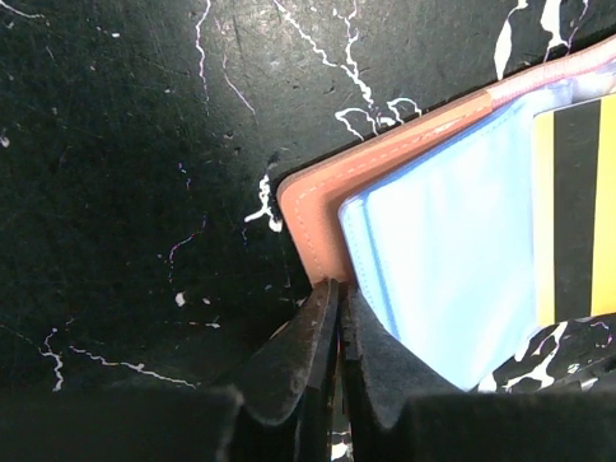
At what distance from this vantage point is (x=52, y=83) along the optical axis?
3.98 inches

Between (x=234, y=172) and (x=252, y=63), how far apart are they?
0.025 m

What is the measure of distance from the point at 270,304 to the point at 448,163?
0.059 m

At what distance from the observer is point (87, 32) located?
99 millimetres

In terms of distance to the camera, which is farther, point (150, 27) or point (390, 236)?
point (390, 236)

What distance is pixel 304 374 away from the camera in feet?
0.277

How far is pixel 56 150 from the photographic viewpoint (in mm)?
108

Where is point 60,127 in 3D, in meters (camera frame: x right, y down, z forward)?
(-0.046, -0.019, 0.106)

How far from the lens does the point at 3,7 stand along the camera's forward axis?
0.092m

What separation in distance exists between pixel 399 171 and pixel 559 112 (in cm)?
4.7

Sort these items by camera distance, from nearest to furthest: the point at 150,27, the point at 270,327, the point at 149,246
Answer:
1. the point at 150,27
2. the point at 149,246
3. the point at 270,327

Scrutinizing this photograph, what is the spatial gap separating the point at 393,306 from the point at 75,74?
0.090 meters

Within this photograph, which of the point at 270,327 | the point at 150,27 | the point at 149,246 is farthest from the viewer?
the point at 270,327

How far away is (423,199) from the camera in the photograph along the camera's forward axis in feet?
0.434

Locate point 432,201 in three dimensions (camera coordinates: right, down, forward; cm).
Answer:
(3.1, -0.7, 13.4)

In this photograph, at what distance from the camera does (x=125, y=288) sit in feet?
0.425

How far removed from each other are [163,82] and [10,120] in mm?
28

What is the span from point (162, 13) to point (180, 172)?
3.2 cm

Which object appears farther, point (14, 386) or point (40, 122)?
point (14, 386)

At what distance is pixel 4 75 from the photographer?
9.8 cm

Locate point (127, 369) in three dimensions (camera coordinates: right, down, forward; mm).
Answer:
(-45, 35, 143)

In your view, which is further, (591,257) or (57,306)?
(591,257)

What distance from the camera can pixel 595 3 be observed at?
132 mm
